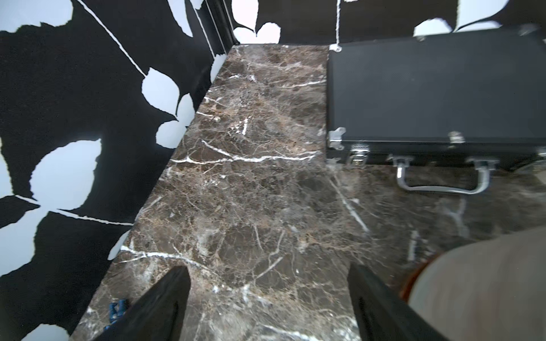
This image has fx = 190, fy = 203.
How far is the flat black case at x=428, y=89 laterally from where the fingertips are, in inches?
right by 9 inches
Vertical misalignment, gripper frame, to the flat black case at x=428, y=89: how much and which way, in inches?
up by 2 inches
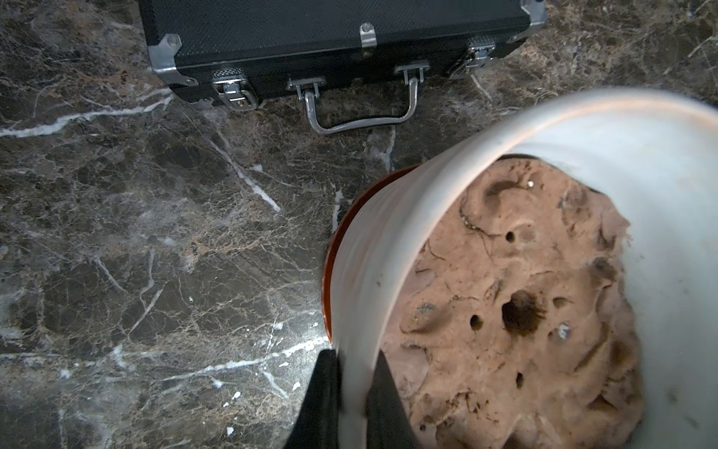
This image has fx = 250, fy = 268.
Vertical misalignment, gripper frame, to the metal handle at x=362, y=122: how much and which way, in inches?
up by 2 inches
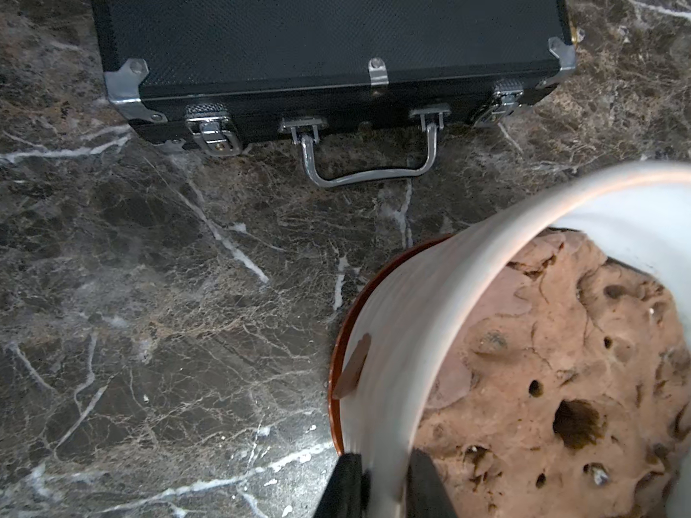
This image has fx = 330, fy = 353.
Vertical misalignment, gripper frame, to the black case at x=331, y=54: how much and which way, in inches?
up by 4 inches
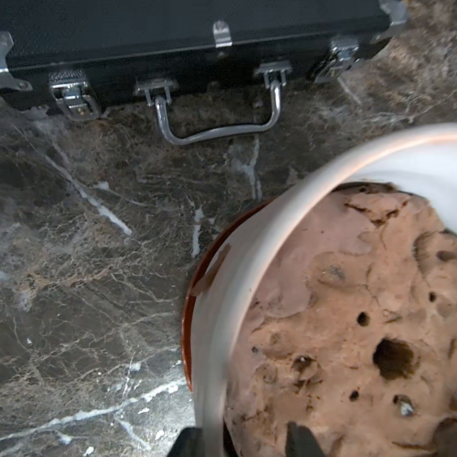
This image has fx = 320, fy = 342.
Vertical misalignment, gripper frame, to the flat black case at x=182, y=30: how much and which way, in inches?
up by 5 inches
